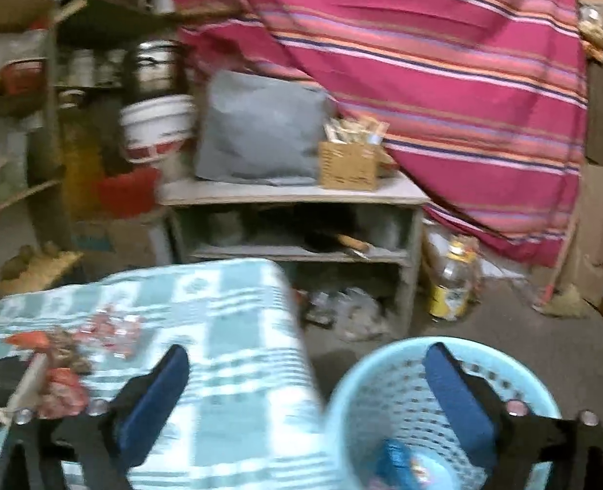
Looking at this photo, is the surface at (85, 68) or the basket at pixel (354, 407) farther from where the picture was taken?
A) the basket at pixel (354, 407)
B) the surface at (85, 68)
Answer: B
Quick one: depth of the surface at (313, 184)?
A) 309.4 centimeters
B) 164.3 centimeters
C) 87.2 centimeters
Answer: C
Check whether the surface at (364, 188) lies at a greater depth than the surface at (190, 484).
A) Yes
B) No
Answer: A
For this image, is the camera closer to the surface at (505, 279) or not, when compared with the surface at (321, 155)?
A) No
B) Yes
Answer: A
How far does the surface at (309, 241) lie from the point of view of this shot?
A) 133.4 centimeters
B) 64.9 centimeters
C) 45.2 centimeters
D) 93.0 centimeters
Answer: D
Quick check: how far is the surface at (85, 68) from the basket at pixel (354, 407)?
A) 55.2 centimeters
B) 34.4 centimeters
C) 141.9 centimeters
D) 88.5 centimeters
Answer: C
